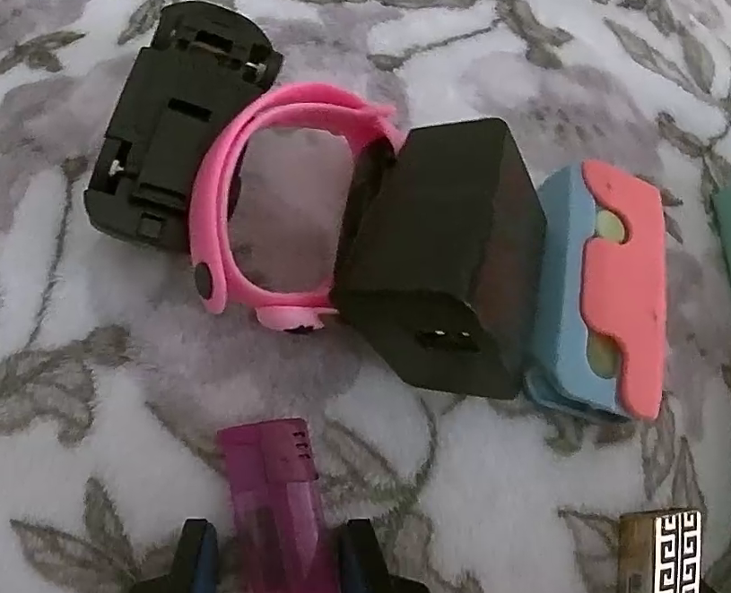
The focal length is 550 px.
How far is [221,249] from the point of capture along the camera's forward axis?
109 millimetres

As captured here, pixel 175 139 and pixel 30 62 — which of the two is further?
pixel 30 62

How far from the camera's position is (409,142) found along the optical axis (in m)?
0.13

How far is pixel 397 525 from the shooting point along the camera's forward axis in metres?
0.12

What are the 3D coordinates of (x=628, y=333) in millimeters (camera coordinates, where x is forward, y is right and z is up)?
(130, 68, -7)

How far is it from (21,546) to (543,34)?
24.1cm

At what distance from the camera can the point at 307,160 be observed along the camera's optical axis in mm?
153

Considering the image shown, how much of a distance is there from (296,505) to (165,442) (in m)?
0.04

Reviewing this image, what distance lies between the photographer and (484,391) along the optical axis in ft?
0.41

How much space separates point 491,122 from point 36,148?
0.13m

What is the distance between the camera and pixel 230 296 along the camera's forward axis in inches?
4.48

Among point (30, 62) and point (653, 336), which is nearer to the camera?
point (653, 336)

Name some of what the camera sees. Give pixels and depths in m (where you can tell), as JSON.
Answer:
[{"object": "pink band", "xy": [216, 210]}, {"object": "black charger", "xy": [444, 254], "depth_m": 0.101}, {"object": "purple lighter", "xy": [289, 587], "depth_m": 0.105}]

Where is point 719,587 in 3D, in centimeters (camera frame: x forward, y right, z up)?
(13.2, 12.0, -8.4)

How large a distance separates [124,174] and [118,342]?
0.04 meters

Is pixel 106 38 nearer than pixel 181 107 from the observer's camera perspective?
No

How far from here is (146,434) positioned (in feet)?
0.39

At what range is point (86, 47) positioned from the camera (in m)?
0.16
